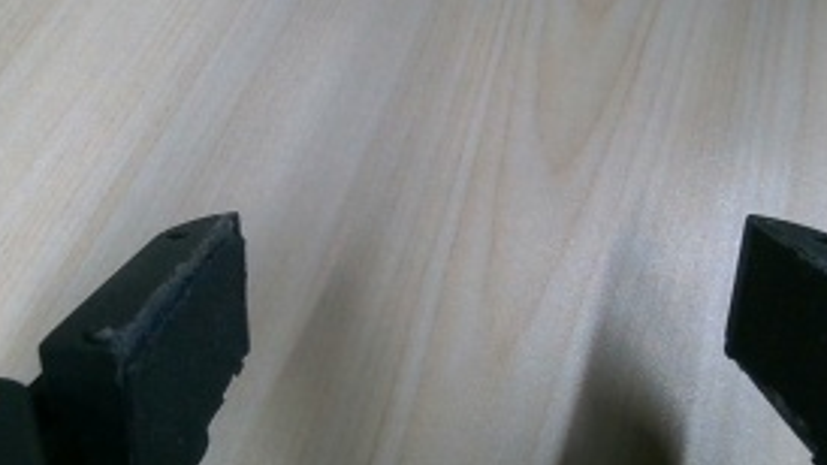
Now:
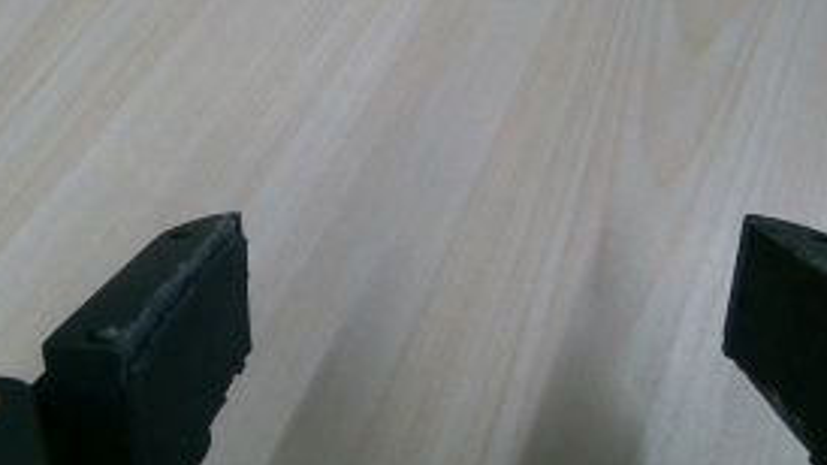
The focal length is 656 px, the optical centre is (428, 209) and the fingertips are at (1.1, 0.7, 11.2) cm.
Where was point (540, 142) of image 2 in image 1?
[424, 134]
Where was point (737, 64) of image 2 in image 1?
[638, 31]
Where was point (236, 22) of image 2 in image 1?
[89, 26]
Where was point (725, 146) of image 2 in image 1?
[626, 122]
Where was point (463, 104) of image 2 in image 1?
[339, 98]
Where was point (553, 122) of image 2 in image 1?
[438, 111]
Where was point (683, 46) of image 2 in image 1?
[580, 15]
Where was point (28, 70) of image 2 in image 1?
out of view
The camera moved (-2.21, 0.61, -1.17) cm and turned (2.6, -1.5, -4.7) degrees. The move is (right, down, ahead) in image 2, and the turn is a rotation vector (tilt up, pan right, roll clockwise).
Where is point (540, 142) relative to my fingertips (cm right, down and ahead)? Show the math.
Same point in image 1: (424, 134)
Lens distortion: small
Without the rotation = (424, 134) rotated by (-2.6, 1.5, 4.7) degrees = (446, 165)
Parallax in x = 446 - 540 = -94 px
Pixels from centre = 446 - 428 = 18 px
Depth = (focal length · move right - pixels from centre · move ahead) / parallax = (656 · (-2.21) - 18 · (-1.17)) / (-94) = (-1449.76 - (-21.06)) / (-94) = -1428.7 / (-94) = 15.2 cm
Right of the camera = (x - centre x) · depth / focal length = (540 - 428) · 15.2 / 656 = 2.6 cm
Down from the camera = (y - centre y) · depth / focal length = (142 - 209) · 15.2 / 656 = -1.6 cm
Offset = (right, down, depth) - fingertips = (2.6, -1.6, 15.2) - (1.1, 0.7, 11.2) = (1.5, -2.3, 4.0) cm
Between the fingers? no
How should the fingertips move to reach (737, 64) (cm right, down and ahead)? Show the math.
Same point in image 1: (638, 31)
Lens distortion: small
Without the rotation = (638, 31) rotated by (-2.6, 1.5, 4.7) degrees = (667, 79)
Parallax in x = 667 - 737 = -70 px
Pixels from centre = 667 - 428 = 239 px
Depth = (focal length · move right - pixels from centre · move ahead) / parallax = (656 · (-2.21) - 239 · (-1.17)) / (-70) = (-1449.76 - (-279.63)) / (-70) = -1170.13 / (-70) = 16.7 cm
Right of the camera = (x - centre x) · depth / focal length = (737 - 428) · 16.7 / 656 = 7.9 cm
Down from the camera = (y - centre y) · depth / focal length = (64 - 209) · 16.7 / 656 = -3.7 cm
Offset = (right, down, depth) - fingertips = (7.9, -3.7, 16.7) - (1.1, 0.7, 11.2) = (6.8, -4.4, 5.5) cm
Between the fingers? no
